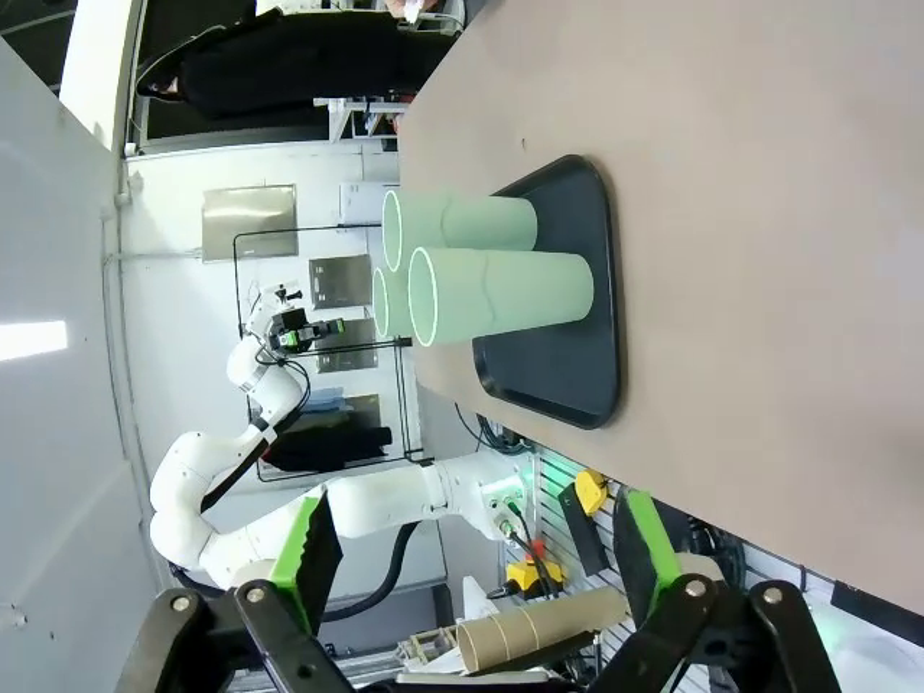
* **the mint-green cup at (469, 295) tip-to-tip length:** 173 mm
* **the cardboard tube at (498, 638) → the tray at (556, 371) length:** 381 mm
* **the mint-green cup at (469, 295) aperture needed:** 71 mm
